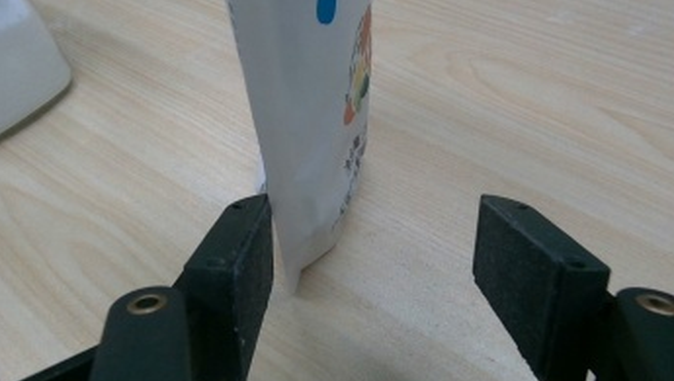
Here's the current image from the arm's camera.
Point (424, 61) lies at roughly 9.1 in from the camera.
From the lens, point (540, 366) is about 2.9 in away.
Straight-line distance, point (573, 51) to point (424, 61): 3.4 in.
